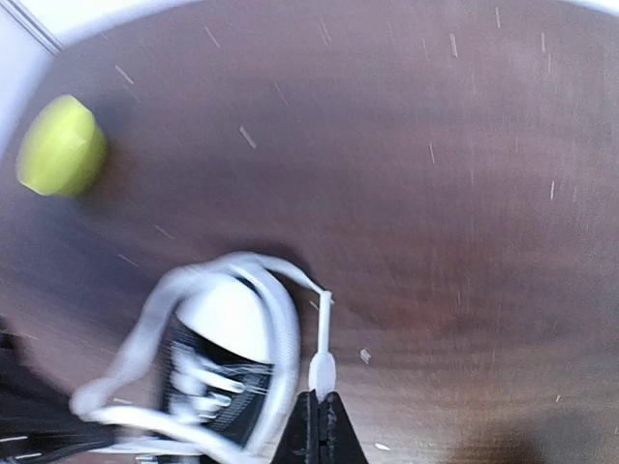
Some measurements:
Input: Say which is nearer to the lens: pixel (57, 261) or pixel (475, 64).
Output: Pixel (475, 64).
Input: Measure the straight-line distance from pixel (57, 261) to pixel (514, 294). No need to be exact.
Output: 46 centimetres.
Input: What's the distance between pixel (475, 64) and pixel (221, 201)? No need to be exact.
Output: 28 centimetres.
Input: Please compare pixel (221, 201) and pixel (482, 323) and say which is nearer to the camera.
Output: Pixel (482, 323).
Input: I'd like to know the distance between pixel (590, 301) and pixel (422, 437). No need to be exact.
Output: 17 centimetres.
